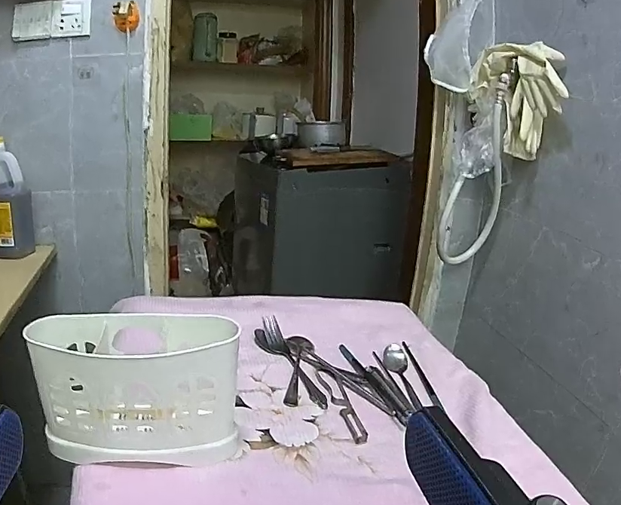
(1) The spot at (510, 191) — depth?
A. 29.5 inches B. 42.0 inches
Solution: B
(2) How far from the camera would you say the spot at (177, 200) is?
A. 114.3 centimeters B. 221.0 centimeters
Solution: B
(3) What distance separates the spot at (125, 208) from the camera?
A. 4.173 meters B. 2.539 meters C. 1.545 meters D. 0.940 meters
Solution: D
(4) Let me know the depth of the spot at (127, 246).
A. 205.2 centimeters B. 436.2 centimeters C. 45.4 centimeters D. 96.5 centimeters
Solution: D
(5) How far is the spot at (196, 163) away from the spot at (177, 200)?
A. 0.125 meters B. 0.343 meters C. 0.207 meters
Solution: C
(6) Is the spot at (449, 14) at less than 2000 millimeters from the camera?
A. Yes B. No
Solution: A
